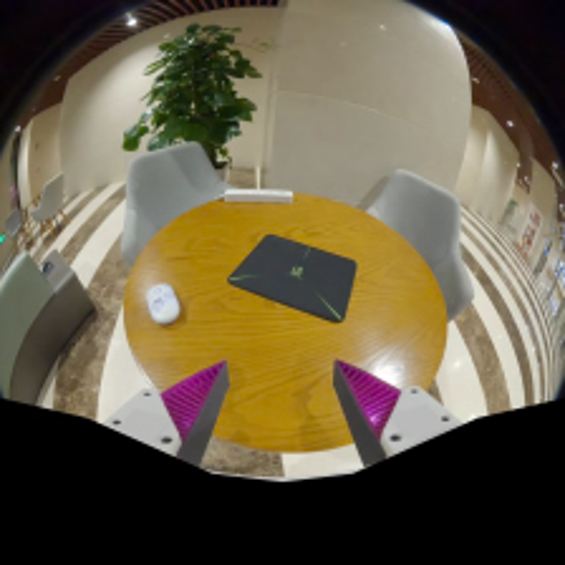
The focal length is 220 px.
- If someone looks at this photo as it is, which side, right or left, should they search for the white mouse at (162, 303)?
- left
- Imagine a barrier running down the left edge of the frame. Which would be nearer to it sideways, the dark laptop at (306, 271) or the white mouse at (162, 303)?
- the white mouse
